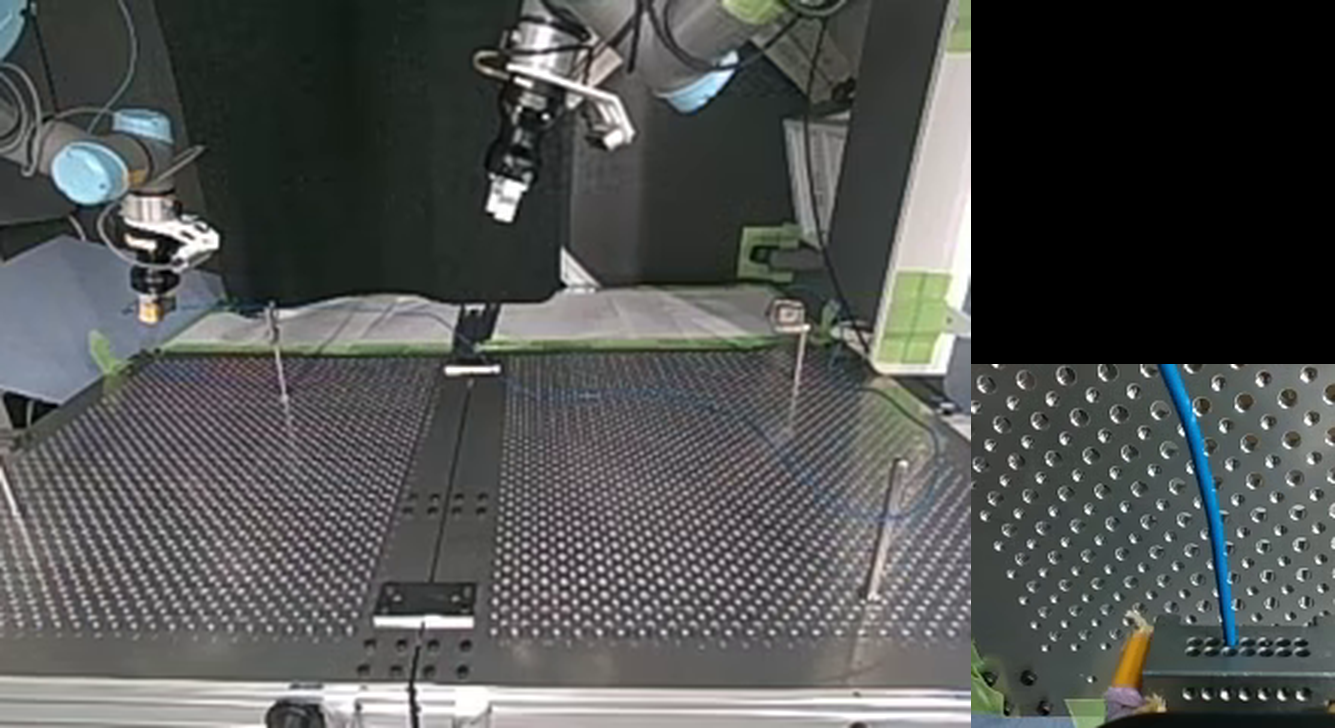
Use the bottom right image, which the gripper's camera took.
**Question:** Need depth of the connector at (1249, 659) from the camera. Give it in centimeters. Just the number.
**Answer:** 11.4

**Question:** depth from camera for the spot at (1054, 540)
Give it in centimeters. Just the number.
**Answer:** 33.6

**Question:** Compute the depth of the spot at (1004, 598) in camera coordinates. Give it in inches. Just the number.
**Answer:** 14.6

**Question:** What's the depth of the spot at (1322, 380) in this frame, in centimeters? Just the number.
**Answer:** 25.1

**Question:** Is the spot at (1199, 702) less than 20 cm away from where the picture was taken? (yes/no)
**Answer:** yes

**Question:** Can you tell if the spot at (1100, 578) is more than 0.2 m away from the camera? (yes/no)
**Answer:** yes

